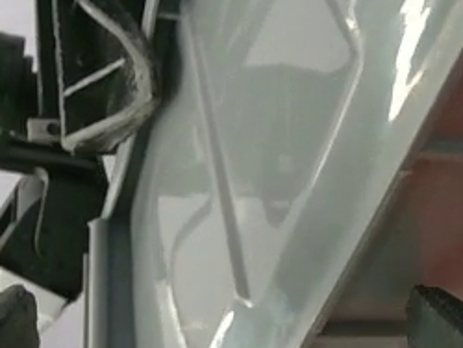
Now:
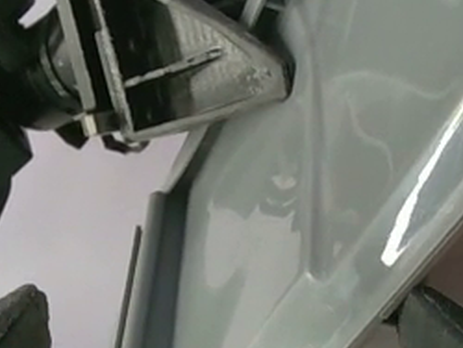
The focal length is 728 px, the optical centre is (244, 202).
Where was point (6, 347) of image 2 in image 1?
on the gripper
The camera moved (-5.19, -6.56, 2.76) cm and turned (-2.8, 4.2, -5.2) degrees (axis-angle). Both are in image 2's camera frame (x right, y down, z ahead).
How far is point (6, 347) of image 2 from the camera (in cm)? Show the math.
Match in image 1: it moves with the camera, so can't triangulate
Depth by eye ≈ 12.0 cm
